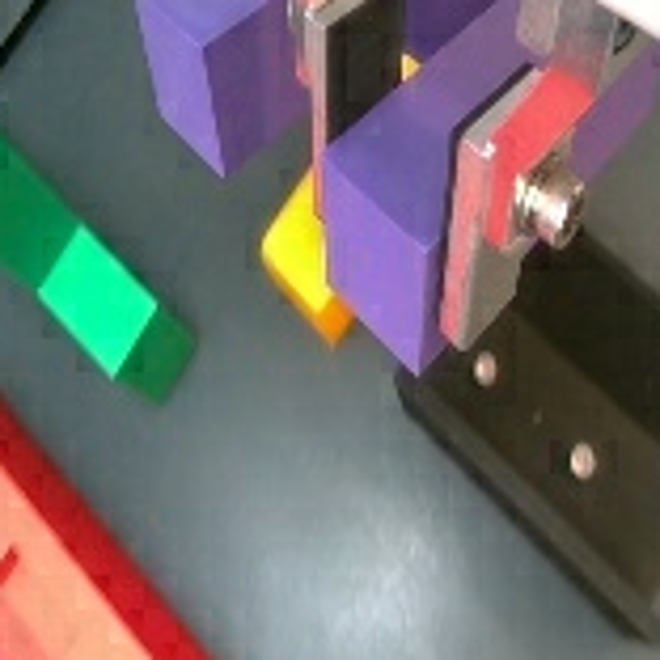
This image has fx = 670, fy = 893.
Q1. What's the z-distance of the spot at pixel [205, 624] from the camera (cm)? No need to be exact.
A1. 30

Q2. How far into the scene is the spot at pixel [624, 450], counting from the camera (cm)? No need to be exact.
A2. 27

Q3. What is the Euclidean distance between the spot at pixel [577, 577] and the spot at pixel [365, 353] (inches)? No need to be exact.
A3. 5

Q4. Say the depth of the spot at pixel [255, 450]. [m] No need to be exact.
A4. 0.31

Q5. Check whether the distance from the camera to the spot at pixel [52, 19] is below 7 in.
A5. No

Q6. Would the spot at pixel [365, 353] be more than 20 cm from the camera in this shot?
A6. Yes

